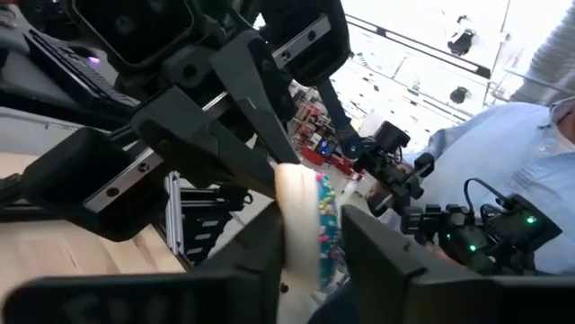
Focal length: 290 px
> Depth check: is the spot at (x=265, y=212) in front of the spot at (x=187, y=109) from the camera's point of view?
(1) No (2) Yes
(2)
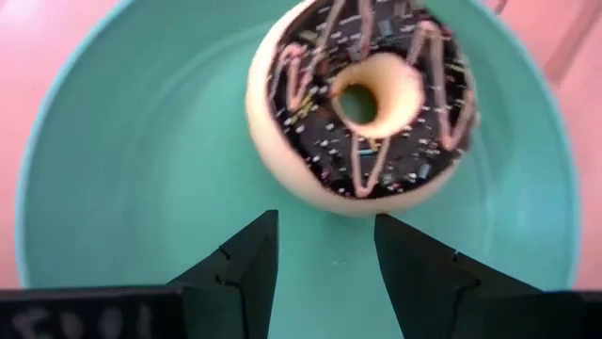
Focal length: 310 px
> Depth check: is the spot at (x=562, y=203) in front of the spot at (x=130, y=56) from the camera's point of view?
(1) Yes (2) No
(2)
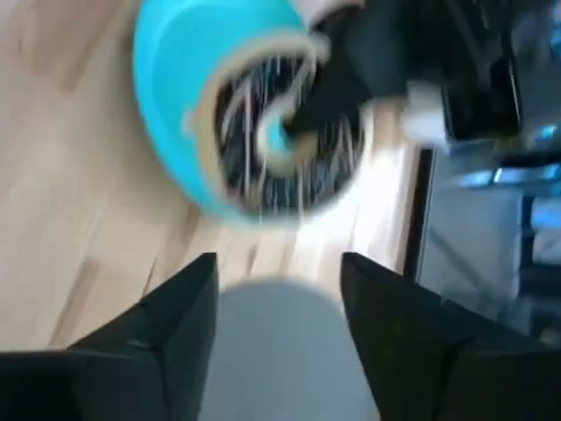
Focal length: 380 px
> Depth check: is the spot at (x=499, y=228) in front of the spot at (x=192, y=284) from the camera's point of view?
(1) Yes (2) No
(2)
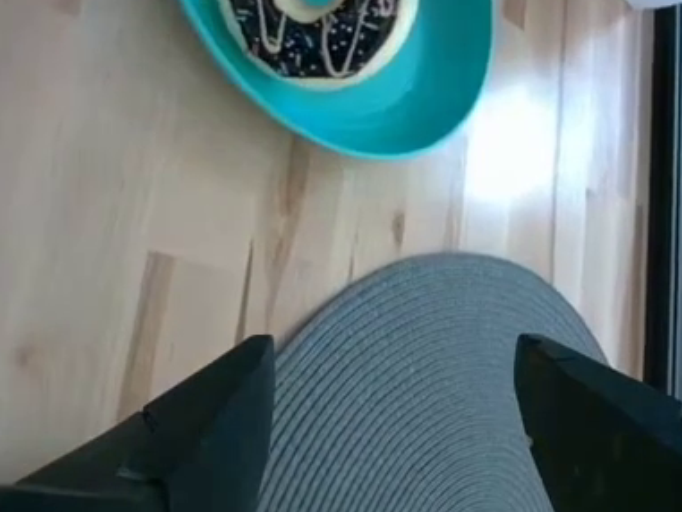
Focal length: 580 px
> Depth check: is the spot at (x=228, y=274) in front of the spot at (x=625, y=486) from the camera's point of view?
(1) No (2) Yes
(1)
